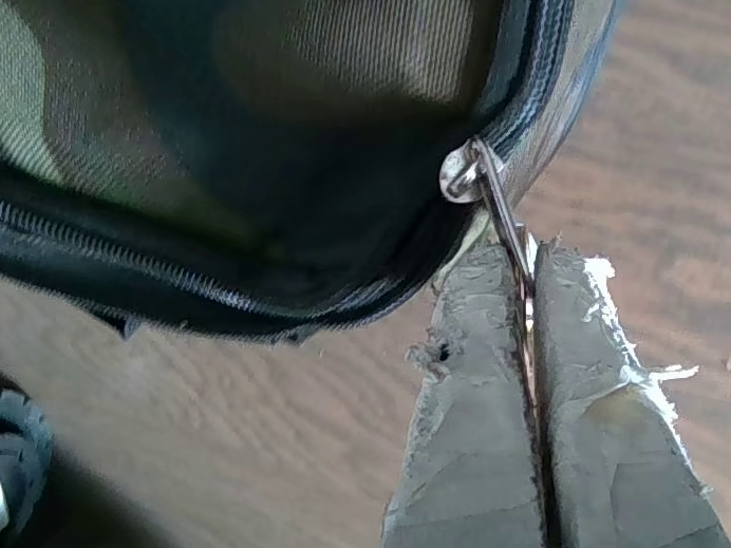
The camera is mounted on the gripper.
Query: Between pixel (685, 267) and pixel (42, 457), how far is it in mm?
Result: 464 mm
Query: How much distance separates the camera from pixel (594, 221) in mm?
Result: 284 mm
Query: Looking from the camera, how much further away is pixel (95, 471) than pixel (719, 108) in mm?
Result: 278 mm
Query: Which of these two is further from the camera: pixel (383, 488), pixel (685, 267)?
Result: pixel (383, 488)
